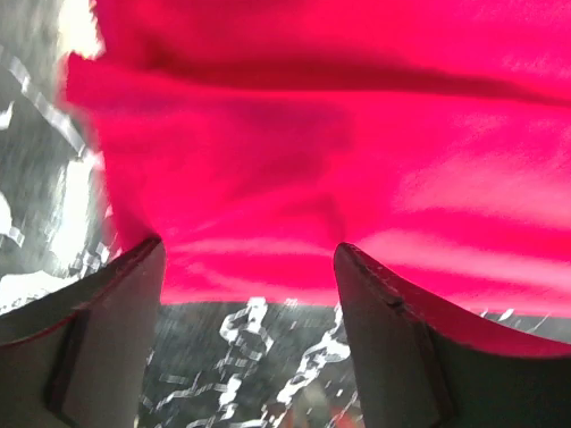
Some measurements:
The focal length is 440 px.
Q: Which way to the red cloth @ column 386, row 86 from the tool tip, left or right? Answer in JSON.
A: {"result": "right"}
Q: How far does the hand need to go straight ahead to be even with the red cloth @ column 386, row 86 in cm? Answer in JSON.
A: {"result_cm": 1.4}
